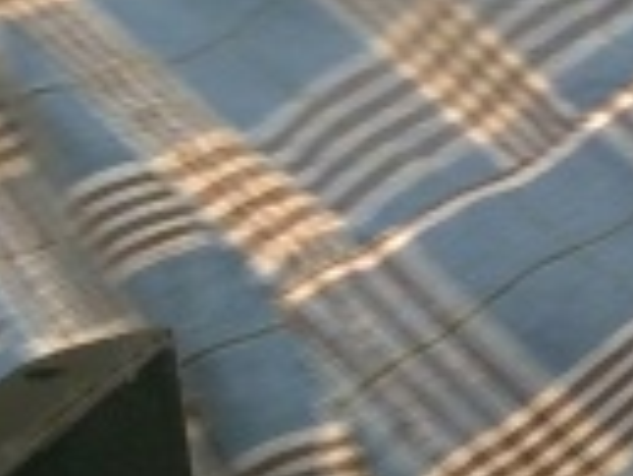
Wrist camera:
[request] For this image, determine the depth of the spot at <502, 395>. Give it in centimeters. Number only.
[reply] 11.4
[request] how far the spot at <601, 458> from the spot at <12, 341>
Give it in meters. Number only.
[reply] 0.064
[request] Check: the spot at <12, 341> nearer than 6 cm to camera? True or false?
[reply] False.
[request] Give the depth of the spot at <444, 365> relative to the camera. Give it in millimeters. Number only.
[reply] 118
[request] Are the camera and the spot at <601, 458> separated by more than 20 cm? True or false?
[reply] False.
